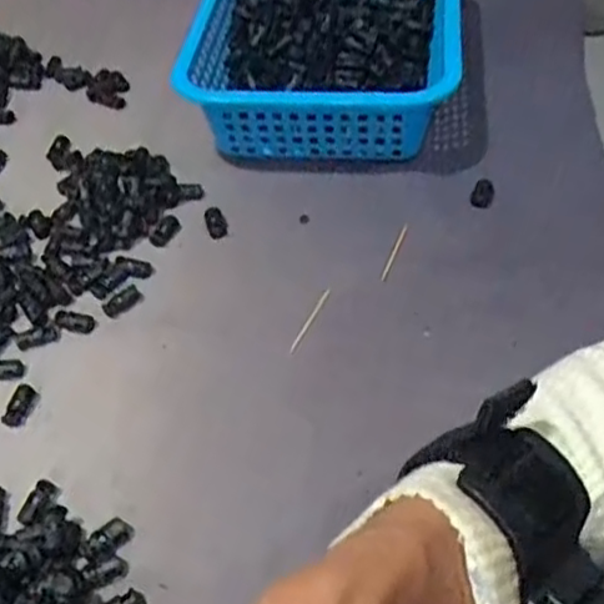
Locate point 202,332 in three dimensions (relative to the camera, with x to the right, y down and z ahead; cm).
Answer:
(-6.8, 2.1, 54.9)

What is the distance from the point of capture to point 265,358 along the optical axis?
1.725 feet

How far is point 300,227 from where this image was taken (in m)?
0.611

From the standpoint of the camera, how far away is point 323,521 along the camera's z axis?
1.426ft

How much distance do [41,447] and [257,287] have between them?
0.593 feet

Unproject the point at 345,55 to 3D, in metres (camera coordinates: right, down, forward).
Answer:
(0.036, -0.208, 0.685)

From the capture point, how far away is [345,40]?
2.281 ft

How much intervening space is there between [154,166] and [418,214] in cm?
21.8

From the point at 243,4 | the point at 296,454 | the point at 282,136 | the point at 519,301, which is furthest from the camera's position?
the point at 243,4

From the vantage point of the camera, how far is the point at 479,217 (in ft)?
2.004

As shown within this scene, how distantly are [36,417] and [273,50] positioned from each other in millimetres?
377

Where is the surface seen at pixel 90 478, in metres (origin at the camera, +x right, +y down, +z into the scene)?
(-0.127, 0.106, 0.477)

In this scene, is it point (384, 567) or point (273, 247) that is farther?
point (273, 247)

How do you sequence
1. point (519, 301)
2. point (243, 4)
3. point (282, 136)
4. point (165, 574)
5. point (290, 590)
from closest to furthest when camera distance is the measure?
point (290, 590), point (165, 574), point (519, 301), point (282, 136), point (243, 4)

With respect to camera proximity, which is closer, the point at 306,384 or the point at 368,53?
the point at 306,384

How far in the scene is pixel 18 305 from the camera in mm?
567

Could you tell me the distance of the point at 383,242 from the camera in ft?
1.922

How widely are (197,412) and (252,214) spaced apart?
0.181 m

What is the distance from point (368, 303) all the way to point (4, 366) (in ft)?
0.812

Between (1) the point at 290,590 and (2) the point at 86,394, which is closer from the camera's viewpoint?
(1) the point at 290,590

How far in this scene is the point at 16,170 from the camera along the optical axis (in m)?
0.681

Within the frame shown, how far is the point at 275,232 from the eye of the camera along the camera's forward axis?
60.7 centimetres

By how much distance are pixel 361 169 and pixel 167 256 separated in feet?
0.602
